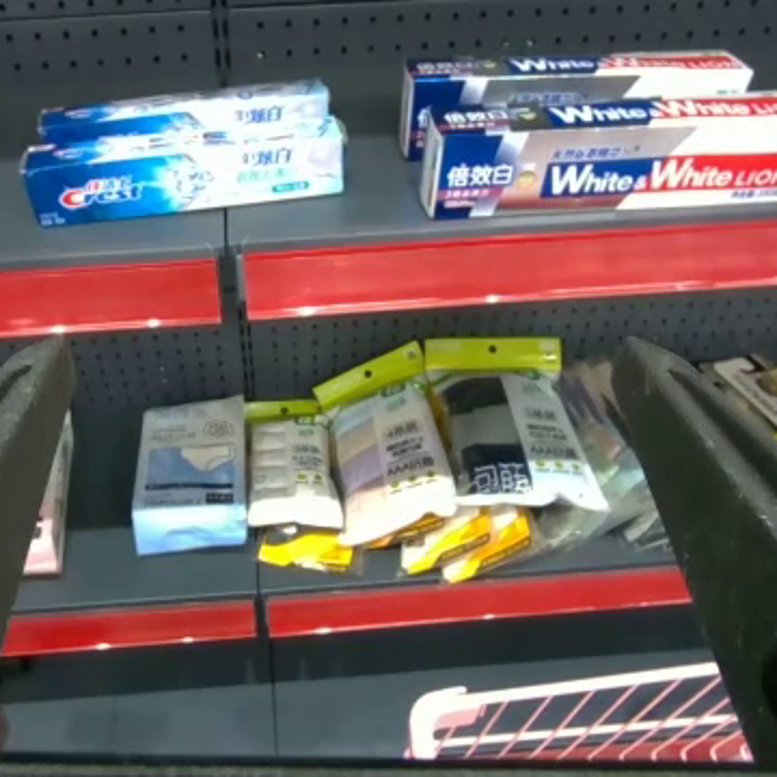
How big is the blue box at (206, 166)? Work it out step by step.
True span ≈ 19.4 cm
Opposite edges: (26, 188), (341, 151)
Apparent span = sqrt((341 - 26)^2 + (188 - 151)^2) = 317 px
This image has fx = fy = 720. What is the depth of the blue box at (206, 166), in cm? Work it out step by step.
Distance from the camera = focal length * true span / apparent span = 720 * 19.4 / 317 = 44.1 cm
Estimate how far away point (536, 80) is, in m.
0.473
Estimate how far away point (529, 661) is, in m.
1.064
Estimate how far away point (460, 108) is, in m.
0.429
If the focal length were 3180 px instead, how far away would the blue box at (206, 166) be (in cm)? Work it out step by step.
Distance from the camera = focal length * true span / apparent span = 3180 * 19.4 / 317 = 194.6 cm
